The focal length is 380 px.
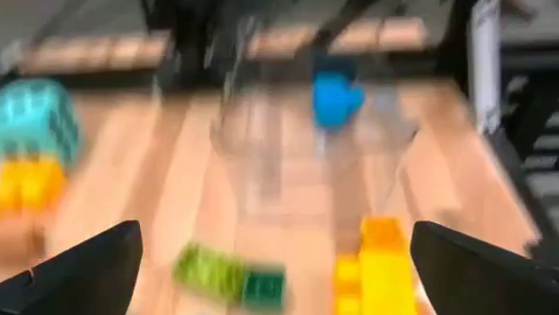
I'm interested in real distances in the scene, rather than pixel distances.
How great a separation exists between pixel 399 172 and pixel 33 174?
41.0 cm

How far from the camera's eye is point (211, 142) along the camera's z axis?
1.565 feet

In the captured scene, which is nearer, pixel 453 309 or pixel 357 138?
pixel 453 309

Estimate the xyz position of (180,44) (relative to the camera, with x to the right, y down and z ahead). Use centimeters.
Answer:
(-13.9, -15.7, 52.5)

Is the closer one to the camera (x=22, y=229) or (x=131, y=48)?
(x=22, y=229)

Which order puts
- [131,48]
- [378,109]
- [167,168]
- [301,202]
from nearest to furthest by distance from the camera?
[301,202]
[167,168]
[378,109]
[131,48]

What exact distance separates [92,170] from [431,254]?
1.445 ft

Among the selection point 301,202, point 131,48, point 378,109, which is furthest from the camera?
point 131,48

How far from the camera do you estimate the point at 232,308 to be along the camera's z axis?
1.030 ft

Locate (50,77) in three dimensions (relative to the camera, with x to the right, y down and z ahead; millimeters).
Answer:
(-380, -133, 599)

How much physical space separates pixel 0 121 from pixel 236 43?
34.3 centimetres

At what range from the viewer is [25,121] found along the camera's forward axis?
1.298ft

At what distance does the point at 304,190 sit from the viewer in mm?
411

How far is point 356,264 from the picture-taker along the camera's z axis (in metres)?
0.315

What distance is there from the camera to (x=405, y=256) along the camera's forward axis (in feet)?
1.025

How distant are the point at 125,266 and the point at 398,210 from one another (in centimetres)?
33.6

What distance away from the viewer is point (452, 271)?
0.091 meters

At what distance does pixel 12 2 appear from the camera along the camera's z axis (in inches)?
141.24

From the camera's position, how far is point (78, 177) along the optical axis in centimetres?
43.9

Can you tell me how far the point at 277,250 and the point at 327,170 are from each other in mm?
120

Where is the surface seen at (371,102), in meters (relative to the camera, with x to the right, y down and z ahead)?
(0.123, -0.074, 0.527)

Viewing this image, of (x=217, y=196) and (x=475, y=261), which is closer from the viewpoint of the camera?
(x=475, y=261)

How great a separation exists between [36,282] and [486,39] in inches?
21.11
